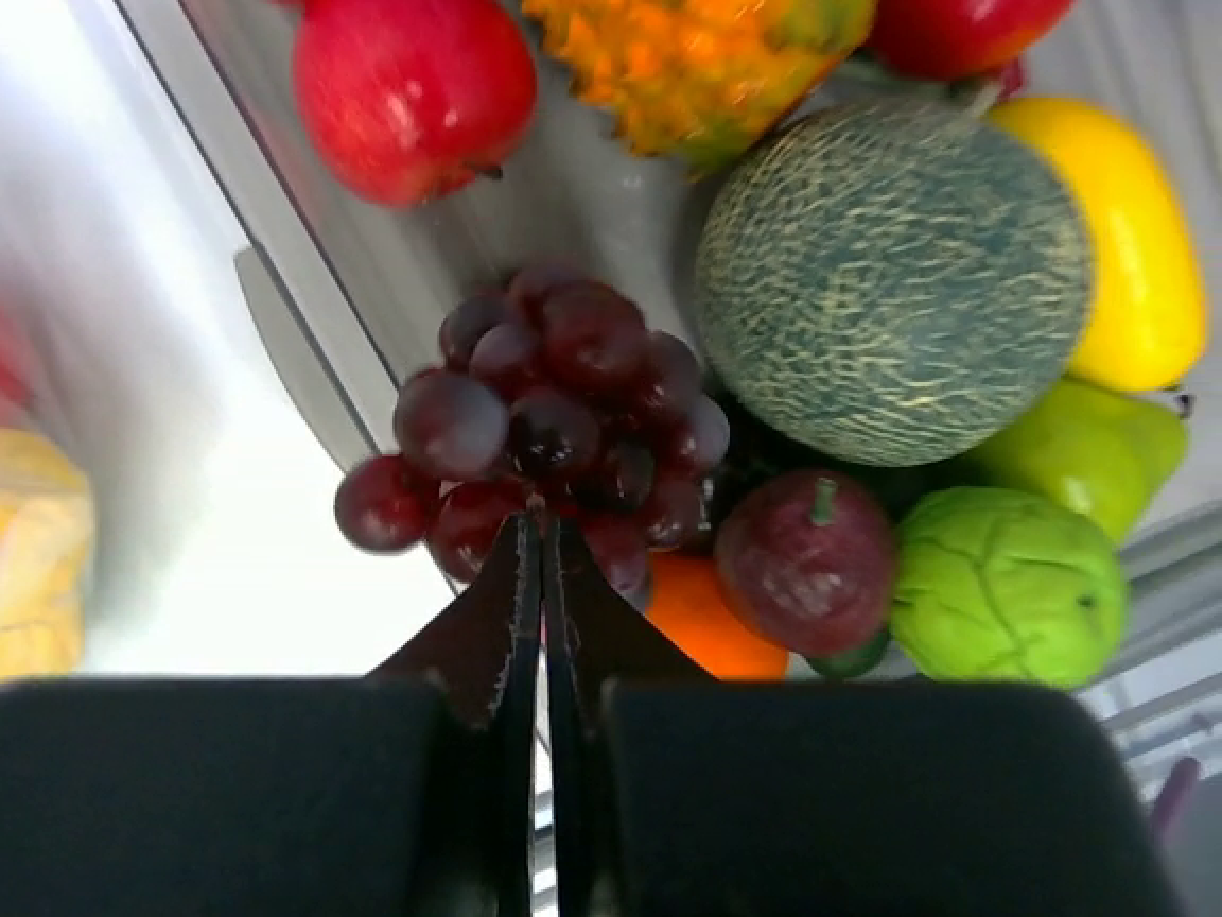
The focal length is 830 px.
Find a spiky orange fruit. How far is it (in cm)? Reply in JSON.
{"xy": [696, 22], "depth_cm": 23.1}
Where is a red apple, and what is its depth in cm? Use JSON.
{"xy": [412, 68], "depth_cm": 25.2}
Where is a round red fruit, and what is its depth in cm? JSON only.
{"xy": [385, 499], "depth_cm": 16.5}
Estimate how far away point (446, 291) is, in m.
0.34
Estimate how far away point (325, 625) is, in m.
0.36
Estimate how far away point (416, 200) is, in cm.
28.1
